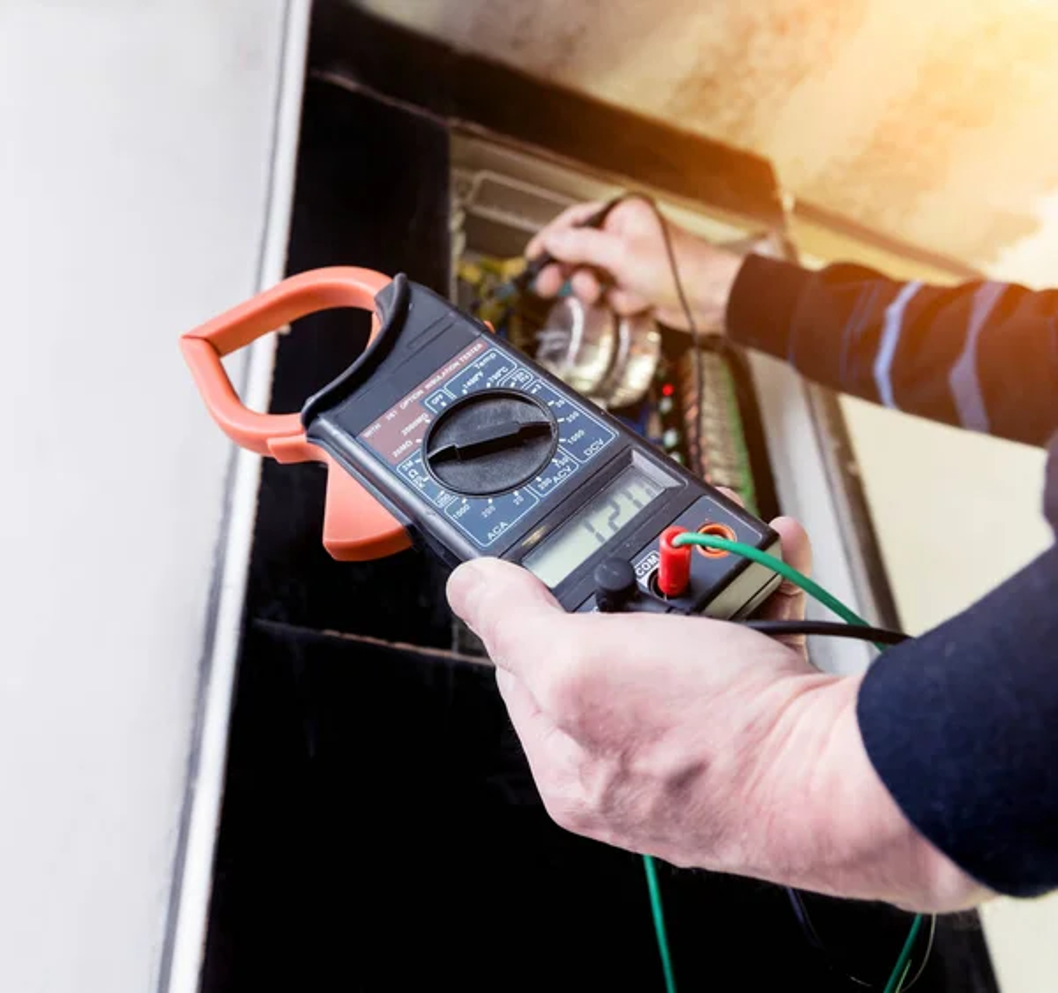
[request] Wider than 0.034m? I mean the digital clamp meter at [484, 454]. (Y/N)
[reply] Y
[request] Give your best guess for how wide the red test lead at [674, 565] is.
[reply] 0.010m
[request] In person, which is bigger, the digital clamp meter at [484, 454] or the orange clamp jaw at [286, 433]?
[reply] the digital clamp meter
[request] Need the lcd display screen at [593, 526]'s length.
[reply] 0.052m
[request] Would you mind estimating how wide the orange clamp jaw at [286, 433] is?
[reply] 0.069m
[request] What's the distance from my viewpoint to the digital clamp meter at [484, 454]?
[reply] 0.449m
